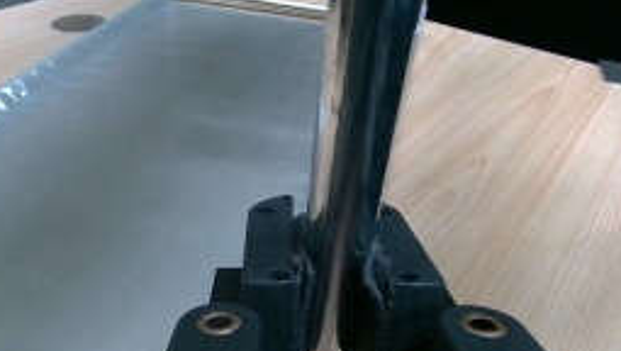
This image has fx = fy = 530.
Query: what depth is the surface at 169,20 at
Result: roughly 51.8 cm
Query: what depth is the surface at 45,13 at
Result: roughly 50.7 cm
Query: what depth is the surface at 10,320 at
Result: roughly 20.6 cm
Query: what depth is the surface at 93,59 at
Result: roughly 42.8 cm
